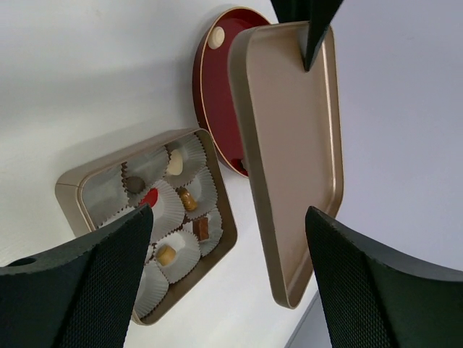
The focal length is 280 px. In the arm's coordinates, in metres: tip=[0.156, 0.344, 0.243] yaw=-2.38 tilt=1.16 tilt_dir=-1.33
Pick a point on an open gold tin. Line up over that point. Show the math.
Open gold tin: at (69, 192)
Spot straight below the gripper: (70, 195)
Error right in the picture ≈ -0.015 m
Error up in the picture ≈ 0.005 m
Picture right, in the arm's axes = (cos(yaw), sin(yaw)) = (cos(-2.38), sin(-2.38)) = (-0.724, -0.690)
Picture up, in the arm's axes = (-sin(yaw), cos(yaw)) = (0.690, -0.724)
Move = error right × picture right + error up × picture up = -0.015 × (-0.724, -0.690) + 0.005 × (0.690, -0.724) = (0.014, 0.007) m
Goal = tip + move = (0.156, 0.344) + (0.014, 0.007) = (0.170, 0.351) m
Distance to move = √(0.014² + 0.007²) = 0.016 m
Lined up to begin with (within 0.02 m)? 0.016 < 0.02, so yes
